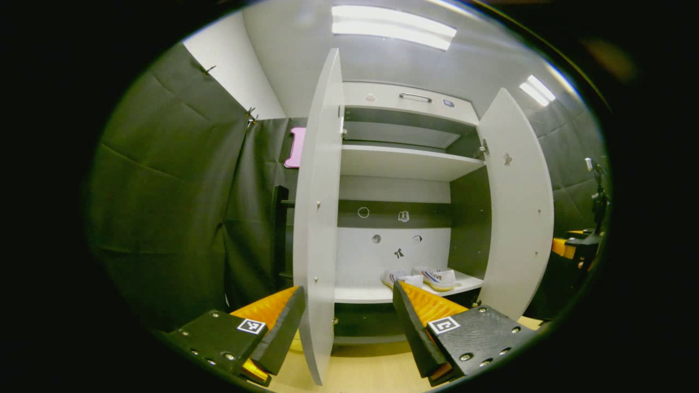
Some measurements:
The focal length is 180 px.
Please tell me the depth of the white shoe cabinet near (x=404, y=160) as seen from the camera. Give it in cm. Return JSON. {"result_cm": 53.3}
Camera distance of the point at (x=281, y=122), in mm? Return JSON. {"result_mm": 1162}
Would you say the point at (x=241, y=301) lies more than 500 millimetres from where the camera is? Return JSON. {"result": true}
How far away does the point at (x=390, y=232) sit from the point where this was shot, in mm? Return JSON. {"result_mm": 712}
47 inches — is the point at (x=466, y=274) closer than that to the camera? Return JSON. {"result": true}
